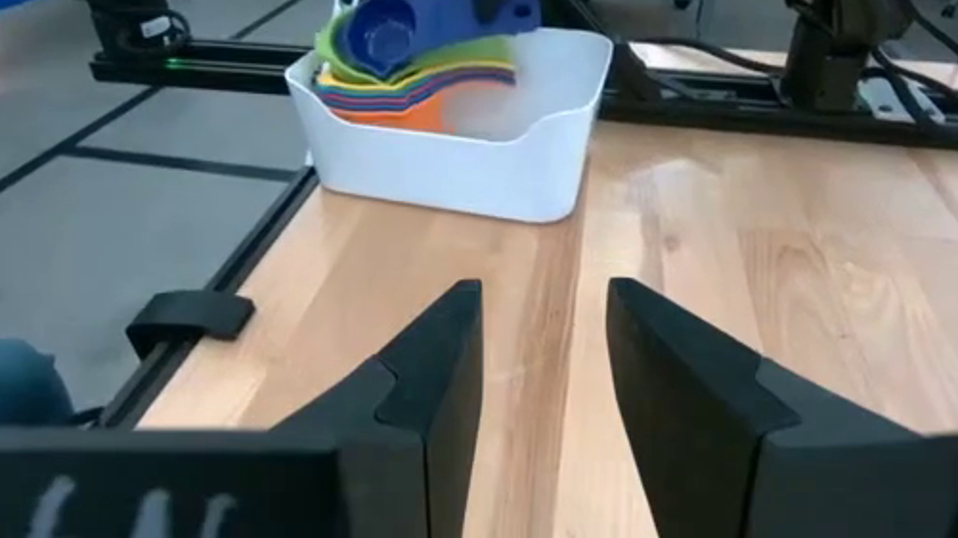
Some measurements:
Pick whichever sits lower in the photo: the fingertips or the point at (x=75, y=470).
In the photo, the point at (x=75, y=470) appears lower than the fingertips.
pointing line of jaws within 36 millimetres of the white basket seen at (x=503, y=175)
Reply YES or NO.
NO.
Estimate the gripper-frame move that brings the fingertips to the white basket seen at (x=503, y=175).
1 millimetre to the right, 63 millimetres down and 258 millimetres forward.
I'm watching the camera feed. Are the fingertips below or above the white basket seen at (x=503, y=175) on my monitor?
In the image, the fingertips are below the white basket seen at (x=503, y=175).
